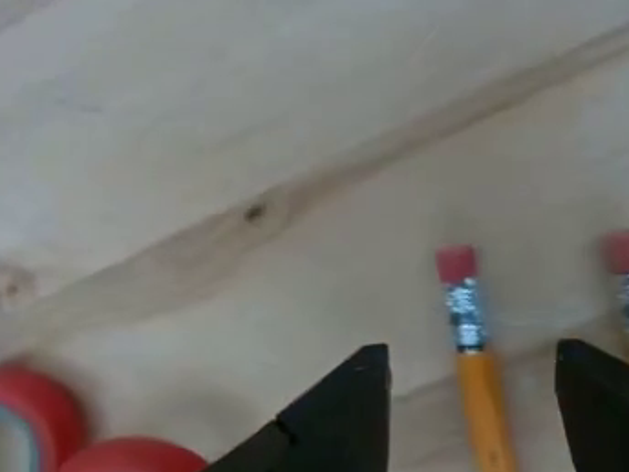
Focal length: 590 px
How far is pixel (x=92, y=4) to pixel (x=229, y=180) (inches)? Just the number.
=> 1.5
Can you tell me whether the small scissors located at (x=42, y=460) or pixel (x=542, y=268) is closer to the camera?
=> pixel (x=542, y=268)
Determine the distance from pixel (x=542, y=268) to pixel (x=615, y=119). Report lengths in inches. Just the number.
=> 1.1
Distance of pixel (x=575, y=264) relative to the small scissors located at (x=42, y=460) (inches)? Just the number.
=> 4.5
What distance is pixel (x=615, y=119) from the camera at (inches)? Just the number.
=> 3.7
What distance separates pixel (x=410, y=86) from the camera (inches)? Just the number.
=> 4.0
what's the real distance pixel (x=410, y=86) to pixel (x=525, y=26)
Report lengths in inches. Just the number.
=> 0.8
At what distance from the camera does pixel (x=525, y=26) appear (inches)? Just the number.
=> 3.7
